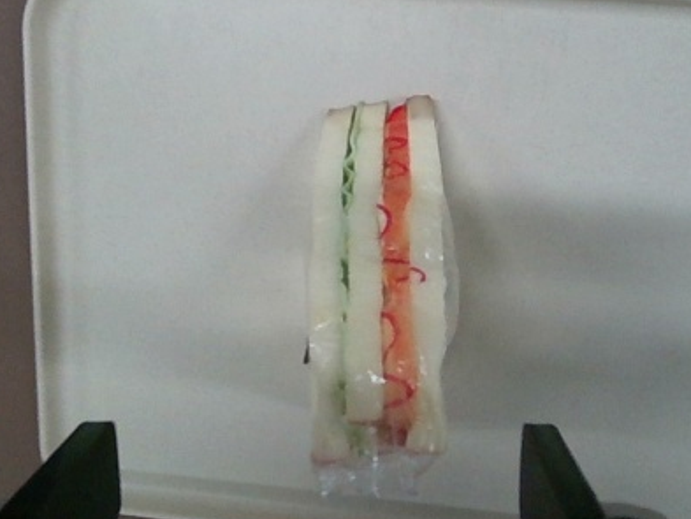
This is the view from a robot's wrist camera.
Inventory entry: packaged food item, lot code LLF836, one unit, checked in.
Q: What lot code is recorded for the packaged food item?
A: The lot code recorded is LLF836.
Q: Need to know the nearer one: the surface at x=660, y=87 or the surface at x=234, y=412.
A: the surface at x=660, y=87
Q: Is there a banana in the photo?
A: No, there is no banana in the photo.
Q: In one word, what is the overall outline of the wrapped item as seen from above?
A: Rectangular
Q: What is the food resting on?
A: It is resting on a white tray-like surface with a raised rim.
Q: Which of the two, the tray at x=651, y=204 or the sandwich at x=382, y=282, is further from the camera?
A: the tray
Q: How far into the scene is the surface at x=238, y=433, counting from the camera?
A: 14 inches
